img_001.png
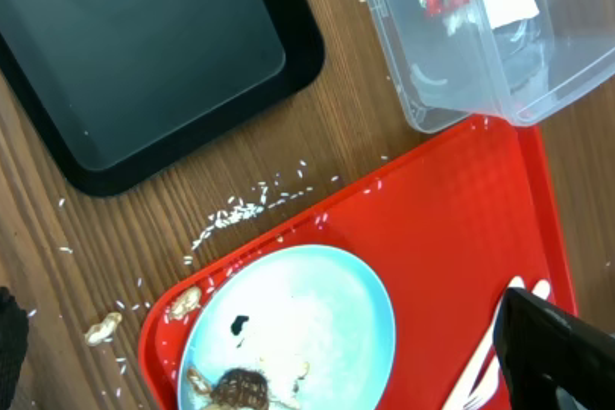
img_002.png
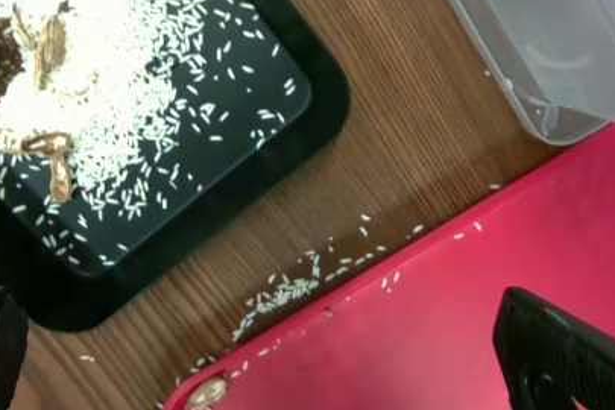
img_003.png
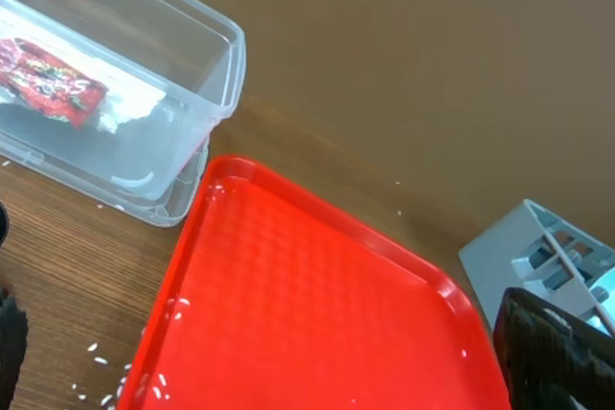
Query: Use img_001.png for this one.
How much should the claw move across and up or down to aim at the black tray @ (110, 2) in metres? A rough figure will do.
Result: 0.10 m left and 0.01 m up in the end effector's frame.
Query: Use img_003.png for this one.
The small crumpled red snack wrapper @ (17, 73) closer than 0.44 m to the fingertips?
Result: Yep
